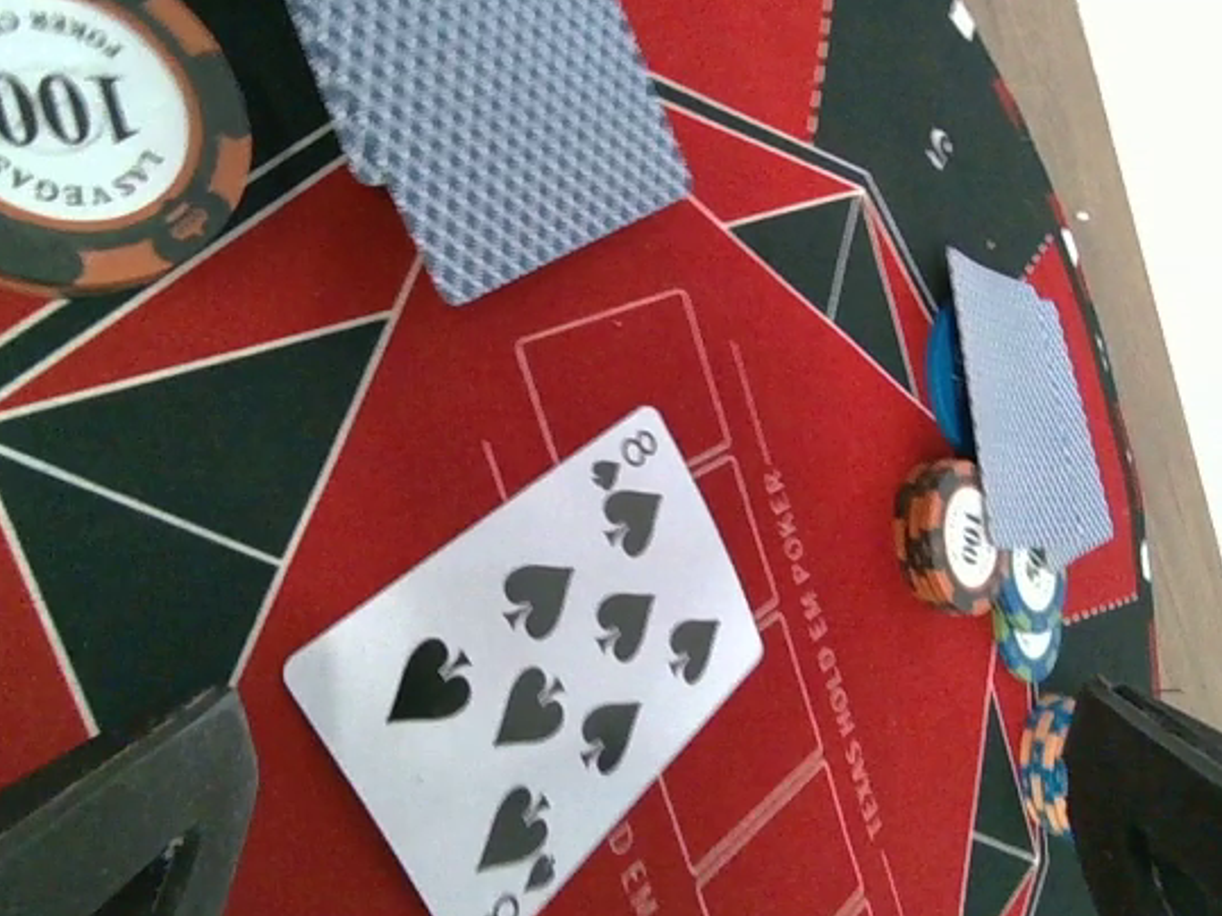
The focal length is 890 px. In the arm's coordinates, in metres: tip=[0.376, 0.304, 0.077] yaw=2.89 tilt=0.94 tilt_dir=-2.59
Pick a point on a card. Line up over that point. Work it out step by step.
Card: at (506, 697)
Where the gripper would land: (403, 690)
Error right in the image ≈ 0.019 m
Error up in the image ≈ -0.002 m
Image right, in the arm's axes = (cos(yaw), sin(yaw)) = (cos(2.89), sin(2.89)) = (-0.969, 0.249)
Image up, in the arm's axes = (-sin(yaw), cos(yaw)) = (-0.249, -0.969)
Move = error right × image right + error up × image up = 0.019 × (-0.969, 0.249) + (-0.002) × (-0.249, -0.969) = (-0.018, 0.007) m
Target = tip + move = (0.376, 0.304) + (-0.018, 0.007) = (0.358, 0.311) m
Length of the move = √((-0.018)² + 0.007²) = 0.019 m
Lined up before the move (within 0.02 m)? 0.019 < 0.02, so yes
